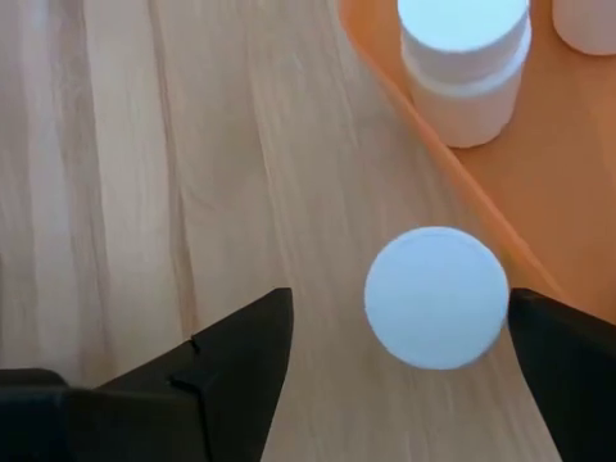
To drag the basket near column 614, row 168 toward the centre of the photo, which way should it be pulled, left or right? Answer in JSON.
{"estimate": "left"}
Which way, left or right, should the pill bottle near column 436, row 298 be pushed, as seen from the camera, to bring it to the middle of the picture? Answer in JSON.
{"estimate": "left"}
